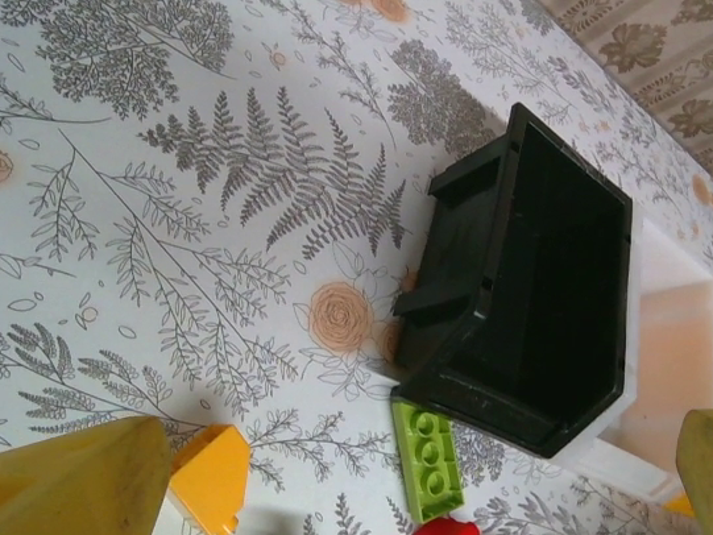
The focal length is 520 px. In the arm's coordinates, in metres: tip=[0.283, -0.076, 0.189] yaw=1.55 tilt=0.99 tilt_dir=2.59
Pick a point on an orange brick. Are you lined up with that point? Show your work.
Orange brick: at (211, 478)
Going straight down, the gripper lands at: (196, 440)
Offset right in the picture ≈ 0.006 m
Offset up in the picture ≈ -0.015 m
Picture right, in the arm's axes = (cos(yaw), sin(yaw)) = (cos(1.55), sin(1.55)) = (0.021, 1.000)
Picture up, in the arm's axes = (-sin(yaw), cos(yaw)) = (-1.000, 0.021)
Move = offset right × picture right + offset up × picture up = 0.006 × (0.021, 1.000) + (-0.015) × (-1.000, 0.021) = (0.015, 0.006) m
New position = tip + move = (0.283, -0.076) + (0.015, 0.006) = (0.298, -0.070) m
Length of the move = √(0.015² + 0.006²) = 0.016 m
Lined up (within 0.02 m)? 0.016 < 0.02, so yes
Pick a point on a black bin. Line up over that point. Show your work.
Black bin: at (541, 287)
Going straight down, the gripper lands at: (196, 440)
Offset right in the picture ≈ 0.235 m
Offset up in the picture ≈ 0.105 m
Picture right, in the arm's axes = (cos(yaw), sin(yaw)) = (cos(1.55), sin(1.55)) = (0.021, 1.000)
Picture up, in the arm's axes = (-sin(yaw), cos(yaw)) = (-1.000, 0.021)
Move = offset right × picture right + offset up × picture up = 0.235 × (0.021, 1.000) + 0.105 × (-1.000, 0.021) = (-0.100, 0.237) m
New position = tip + move = (0.283, -0.076) + (-0.100, 0.237) = (0.183, 0.161) m
Length of the move = √((-0.100)² + 0.237²) = 0.257 m
Lined up before moving (within 0.02 m)? 0.257 ≥ 0.02, so no
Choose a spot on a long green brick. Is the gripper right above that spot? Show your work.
Long green brick: at (434, 457)
Going straight down, the gripper lands at: (196, 440)
Offset right in the picture ≈ 0.135 m
Offset up in the picture ≈ -0.010 m
Picture right, in the arm's axes = (cos(yaw), sin(yaw)) = (cos(1.55), sin(1.55)) = (0.021, 1.000)
Picture up, in the arm's axes = (-sin(yaw), cos(yaw)) = (-1.000, 0.021)
Move = offset right × picture right + offset up × picture up = 0.135 × (0.021, 1.000) + (-0.010) × (-1.000, 0.021) = (0.013, 0.135) m
New position = tip + move = (0.283, -0.076) + (0.013, 0.135) = (0.296, 0.059) m
Length of the move = √(0.013² + 0.135²) = 0.136 m
Lined up (within 0.02 m)? 0.136 ≥ 0.02, so no
